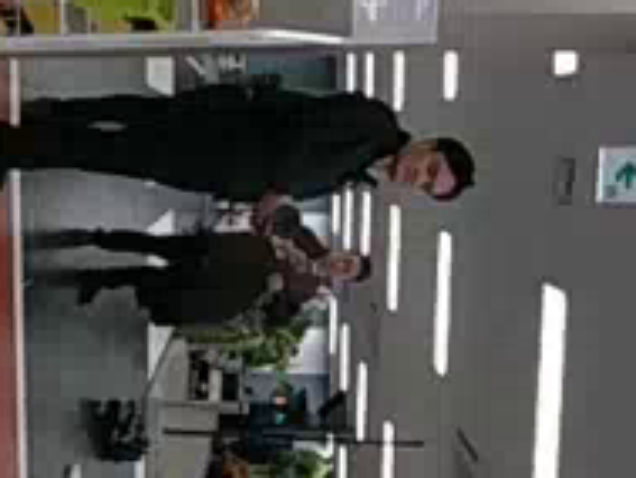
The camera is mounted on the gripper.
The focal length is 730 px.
Question: What's the difference between how far pixel (489,412) is and how far pixel (11,207) is from the camera?
Answer: Something like 2.59 m.

Question: Compute the depth of pixel (624,274) in camera coordinates.
Answer: 3.66 m, roughly.

Question: Which one is closer to the lens, pixel (506,355) or pixel (624,472), in this image?
Answer: That's pixel (624,472).

Question: Pixel (412,42): more than 0.7 m from the lens or not? (yes/no)
Answer: Yes.

Question: Now find how far pixel (624,274) is from pixel (459,102).
Answer: Straight line: 3.04 m.

